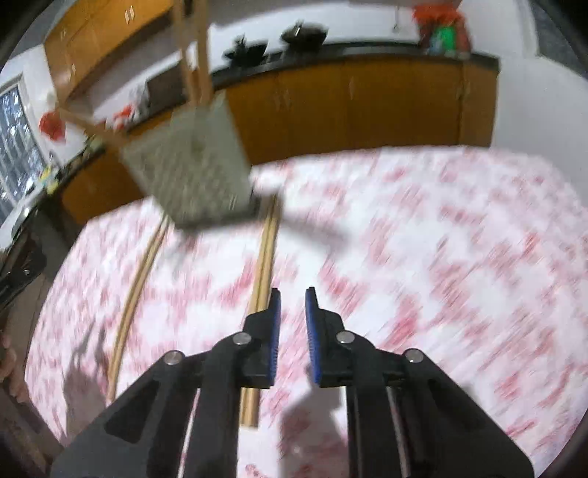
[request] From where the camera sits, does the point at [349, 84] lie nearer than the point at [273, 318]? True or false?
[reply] False
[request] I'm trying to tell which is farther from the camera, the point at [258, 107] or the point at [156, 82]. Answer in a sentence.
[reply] In this photo, of the point at [258, 107] and the point at [156, 82], the more distant one is the point at [156, 82].
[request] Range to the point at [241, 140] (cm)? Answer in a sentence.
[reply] Looking through the camera, the point at [241, 140] is about 131.4 cm away.
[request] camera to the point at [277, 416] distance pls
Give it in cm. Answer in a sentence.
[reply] Looking through the camera, the point at [277, 416] is about 12.3 cm away.
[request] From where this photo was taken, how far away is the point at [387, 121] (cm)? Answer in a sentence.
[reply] In this image, the depth of the point at [387, 121] is roughly 116.8 cm.
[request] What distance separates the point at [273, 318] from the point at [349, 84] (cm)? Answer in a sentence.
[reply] The segment joining the point at [273, 318] and the point at [349, 84] has a length of 134.1 cm.
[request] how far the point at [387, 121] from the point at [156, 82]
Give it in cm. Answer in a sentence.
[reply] The real-world distance between the point at [387, 121] and the point at [156, 82] is approximately 187.9 cm.
